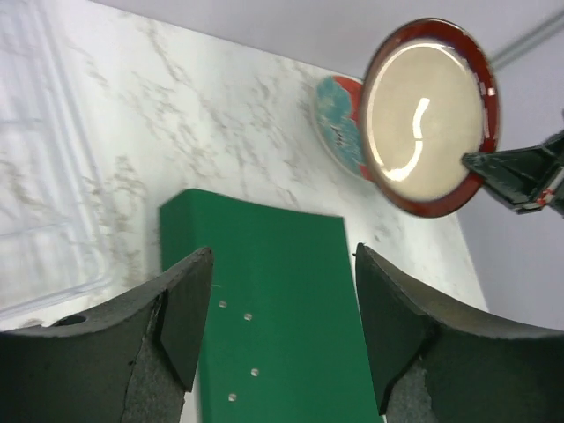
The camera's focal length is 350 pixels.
Tell me the distance from the camera to the spot at column 475, row 362. 54 millimeters
What depth does the camera see the spot at column 102, row 48 at? 429 millimeters
Camera-to-spot at column 95, row 278 range? 344 millimeters
From the camera's point of view, is the spot at column 359, row 55 more than 1000 millimeters away? True or false? false
Between the spot at column 4, row 211 and the spot at column 350, row 188, which is nearer the lens? the spot at column 4, row 211
What is the depth value of the spot at column 270, row 48? 589 millimeters
